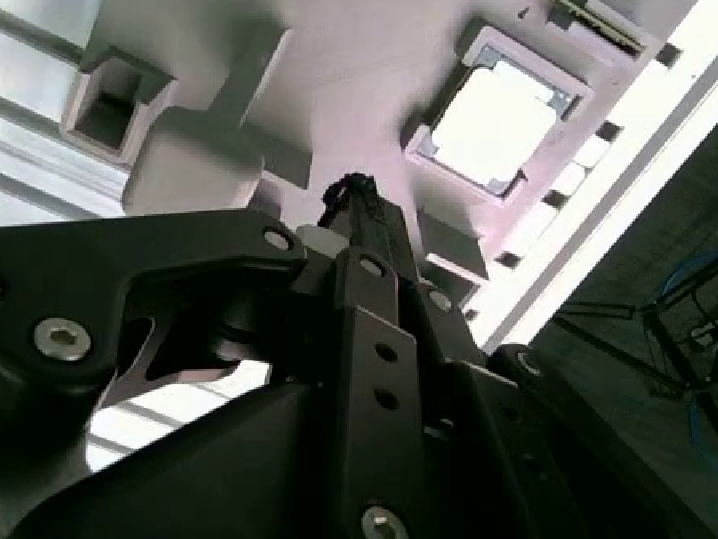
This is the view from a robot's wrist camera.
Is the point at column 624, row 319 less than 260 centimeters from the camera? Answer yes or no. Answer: yes
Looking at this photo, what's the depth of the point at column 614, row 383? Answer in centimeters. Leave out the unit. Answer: 149.8
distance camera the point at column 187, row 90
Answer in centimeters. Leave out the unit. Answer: 28.0
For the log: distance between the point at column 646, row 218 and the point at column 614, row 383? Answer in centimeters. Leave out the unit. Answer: 42.3
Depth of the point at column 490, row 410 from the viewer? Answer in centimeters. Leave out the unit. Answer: 9.4
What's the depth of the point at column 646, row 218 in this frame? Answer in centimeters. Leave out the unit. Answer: 128.3
